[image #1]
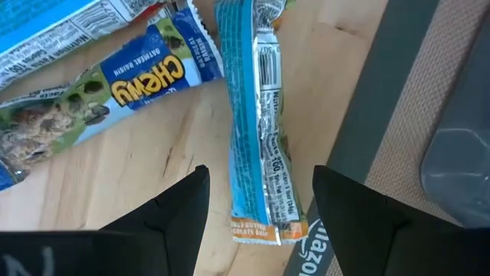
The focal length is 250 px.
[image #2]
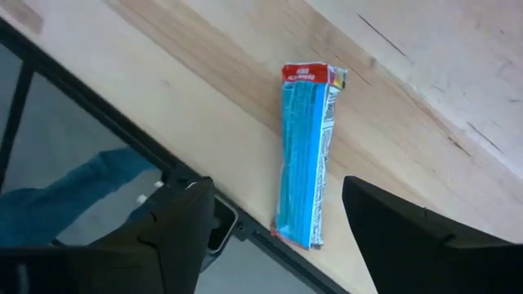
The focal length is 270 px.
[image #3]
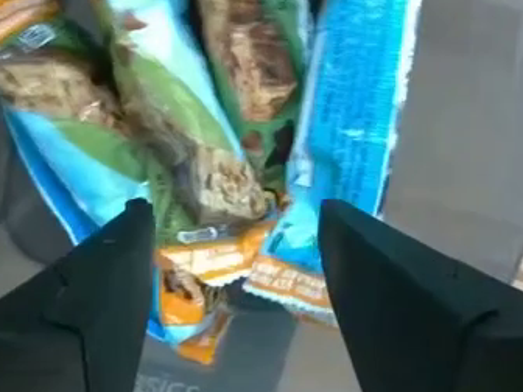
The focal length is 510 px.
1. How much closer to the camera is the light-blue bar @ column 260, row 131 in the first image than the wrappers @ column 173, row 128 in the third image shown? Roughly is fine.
3cm
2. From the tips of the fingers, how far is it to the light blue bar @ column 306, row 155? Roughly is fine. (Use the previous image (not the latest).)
Roughly 5cm
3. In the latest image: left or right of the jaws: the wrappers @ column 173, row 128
Left
